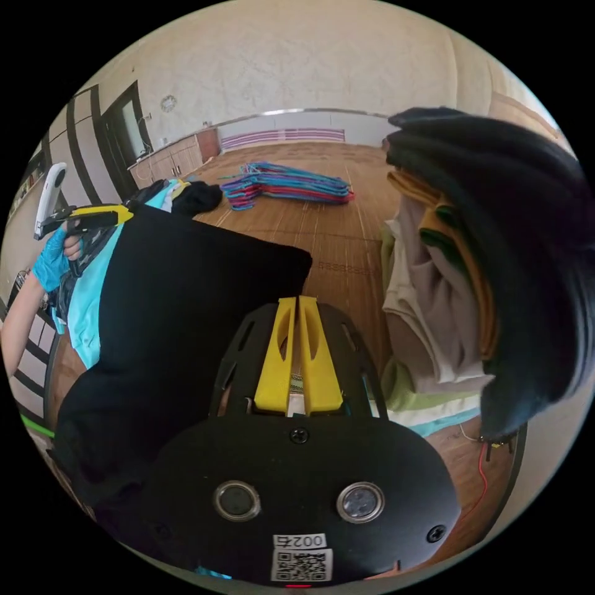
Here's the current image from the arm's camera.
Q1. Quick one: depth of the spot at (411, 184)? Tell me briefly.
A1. 16.3 cm.

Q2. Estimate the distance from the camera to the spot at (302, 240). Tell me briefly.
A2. Depth: 36.0 cm.

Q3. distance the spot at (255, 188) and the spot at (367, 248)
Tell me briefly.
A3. Approximately 39.5 cm.

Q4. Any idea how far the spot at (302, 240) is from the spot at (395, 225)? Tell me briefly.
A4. Roughly 19.1 cm in a straight line.

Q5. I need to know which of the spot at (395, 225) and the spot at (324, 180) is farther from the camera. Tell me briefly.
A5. The spot at (324, 180).

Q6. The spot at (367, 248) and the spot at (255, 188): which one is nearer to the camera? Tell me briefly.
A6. Should be the spot at (367, 248).

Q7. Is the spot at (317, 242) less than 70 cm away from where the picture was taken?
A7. yes

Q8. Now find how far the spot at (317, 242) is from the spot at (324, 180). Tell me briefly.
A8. It comes to 20.6 cm.

